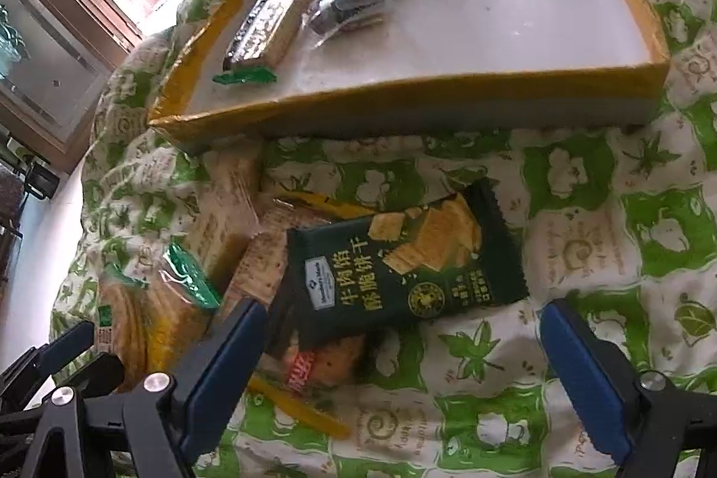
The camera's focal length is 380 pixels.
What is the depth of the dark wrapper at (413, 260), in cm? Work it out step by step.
Physical size ≈ 9.3 cm
Edge pixels: (292, 288), (510, 238)
Apparent size = √((510 - 292)² + (288 - 238)²) = 224 px
Distance = focal length · physical size / apparent size = 380 · 9.3 / 224 = 15.8 cm
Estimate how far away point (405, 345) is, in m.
0.147
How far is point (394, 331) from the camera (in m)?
0.151
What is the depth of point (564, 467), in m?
0.104
